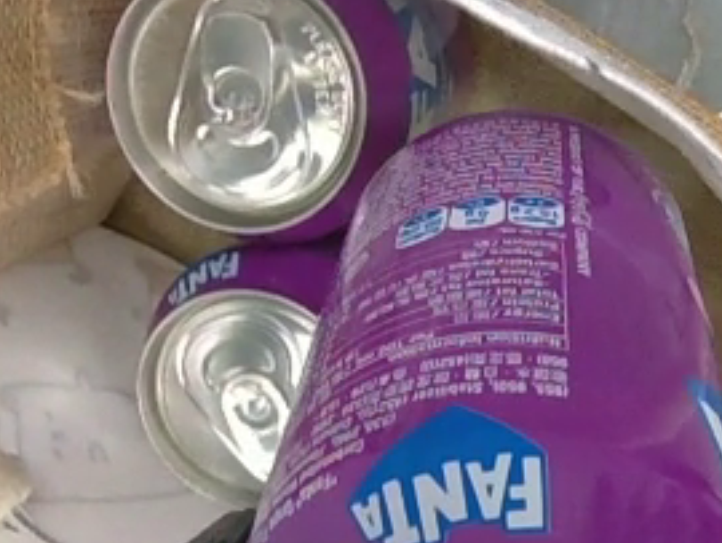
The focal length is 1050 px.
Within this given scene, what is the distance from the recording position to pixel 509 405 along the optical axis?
0.106 meters

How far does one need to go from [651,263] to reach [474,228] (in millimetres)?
25

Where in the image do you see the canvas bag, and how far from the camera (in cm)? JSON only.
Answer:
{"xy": [30, 151], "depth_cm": 23.3}

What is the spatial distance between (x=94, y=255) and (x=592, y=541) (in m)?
0.250

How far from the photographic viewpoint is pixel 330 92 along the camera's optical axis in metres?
0.217

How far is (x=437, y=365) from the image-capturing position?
114 mm

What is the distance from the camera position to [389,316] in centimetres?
12.8

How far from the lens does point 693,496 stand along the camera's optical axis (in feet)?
0.335

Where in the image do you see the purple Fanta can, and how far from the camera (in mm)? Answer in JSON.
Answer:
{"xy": [512, 391], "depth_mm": 108}

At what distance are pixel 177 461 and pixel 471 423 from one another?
15.4 centimetres

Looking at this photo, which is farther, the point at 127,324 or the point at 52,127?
the point at 127,324

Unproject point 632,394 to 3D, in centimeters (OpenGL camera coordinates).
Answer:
(3.0, -1.3, -11.1)

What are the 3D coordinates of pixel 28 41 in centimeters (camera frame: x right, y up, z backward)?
(-6.3, 4.3, -21.9)

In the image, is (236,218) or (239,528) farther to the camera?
(236,218)

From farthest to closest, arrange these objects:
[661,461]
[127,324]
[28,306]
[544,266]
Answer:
[127,324]
[28,306]
[544,266]
[661,461]

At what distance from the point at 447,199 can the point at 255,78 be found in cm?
8.0

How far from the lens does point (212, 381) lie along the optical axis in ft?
0.782

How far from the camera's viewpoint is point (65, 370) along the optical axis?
0.910ft

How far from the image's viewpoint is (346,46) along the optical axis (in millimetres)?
214
